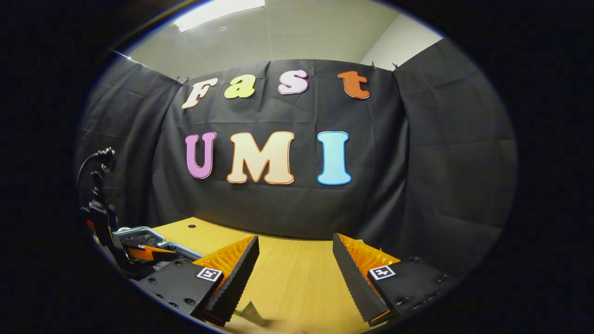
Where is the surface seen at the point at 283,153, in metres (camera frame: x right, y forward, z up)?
(-0.073, 0.780, 0.107)

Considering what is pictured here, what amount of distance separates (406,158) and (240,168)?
0.999 metres

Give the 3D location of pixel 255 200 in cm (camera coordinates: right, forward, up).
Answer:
(-23.1, 76.9, -18.3)

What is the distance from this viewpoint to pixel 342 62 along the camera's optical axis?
0.788 metres

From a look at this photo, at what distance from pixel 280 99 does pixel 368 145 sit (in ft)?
1.967

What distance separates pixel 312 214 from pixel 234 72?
4.165 feet

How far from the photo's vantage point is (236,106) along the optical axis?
805 mm

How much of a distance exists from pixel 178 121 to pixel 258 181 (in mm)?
884

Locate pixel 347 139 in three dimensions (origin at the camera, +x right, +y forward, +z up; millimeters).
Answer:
(272, 762, 193)

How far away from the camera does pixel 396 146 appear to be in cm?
76.2

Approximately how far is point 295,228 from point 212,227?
19.96 inches

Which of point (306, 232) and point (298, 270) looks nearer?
point (298, 270)

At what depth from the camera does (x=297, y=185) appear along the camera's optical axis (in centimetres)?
76.1

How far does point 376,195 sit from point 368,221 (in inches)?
7.22

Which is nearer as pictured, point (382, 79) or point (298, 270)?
point (298, 270)

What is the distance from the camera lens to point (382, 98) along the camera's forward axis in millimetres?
753

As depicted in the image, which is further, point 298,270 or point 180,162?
point 180,162

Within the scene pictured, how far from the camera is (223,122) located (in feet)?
2.618

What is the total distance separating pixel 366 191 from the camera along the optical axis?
2.430 feet

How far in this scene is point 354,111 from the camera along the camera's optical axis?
768 millimetres

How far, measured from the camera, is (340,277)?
401 millimetres
